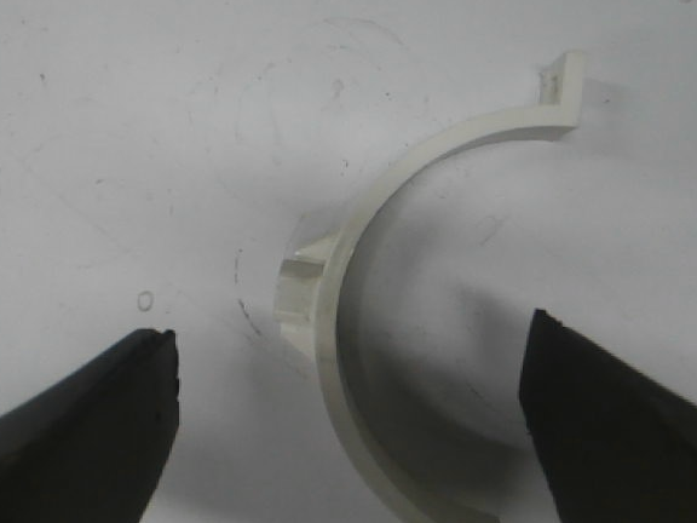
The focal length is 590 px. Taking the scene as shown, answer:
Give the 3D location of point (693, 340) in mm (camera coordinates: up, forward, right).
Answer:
(-23, 174, 100)

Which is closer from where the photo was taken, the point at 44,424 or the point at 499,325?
the point at 44,424

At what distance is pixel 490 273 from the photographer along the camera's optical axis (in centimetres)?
17.5

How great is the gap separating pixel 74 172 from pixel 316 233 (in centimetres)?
7.4

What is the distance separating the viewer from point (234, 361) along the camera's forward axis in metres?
0.17

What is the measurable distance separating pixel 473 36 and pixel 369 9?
0.03 m

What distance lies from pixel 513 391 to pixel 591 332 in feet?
0.09

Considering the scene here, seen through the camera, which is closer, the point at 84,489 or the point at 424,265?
the point at 84,489

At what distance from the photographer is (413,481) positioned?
0.571ft

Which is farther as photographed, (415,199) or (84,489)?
(415,199)

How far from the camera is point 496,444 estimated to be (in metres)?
0.17

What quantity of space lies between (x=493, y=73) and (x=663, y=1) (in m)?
0.06

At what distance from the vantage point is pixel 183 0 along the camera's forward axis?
17.6 centimetres

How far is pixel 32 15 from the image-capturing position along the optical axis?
0.18 m

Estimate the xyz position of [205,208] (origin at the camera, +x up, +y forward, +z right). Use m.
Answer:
(0.016, 0.175, -0.042)

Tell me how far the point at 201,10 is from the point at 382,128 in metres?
0.07

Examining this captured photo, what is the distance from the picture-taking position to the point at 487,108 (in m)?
0.17

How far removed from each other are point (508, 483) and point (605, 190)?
3.52 inches

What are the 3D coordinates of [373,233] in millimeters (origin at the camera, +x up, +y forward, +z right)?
(8, 175, 7)

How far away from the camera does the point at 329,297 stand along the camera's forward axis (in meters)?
0.17

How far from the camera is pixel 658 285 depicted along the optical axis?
0.573ft
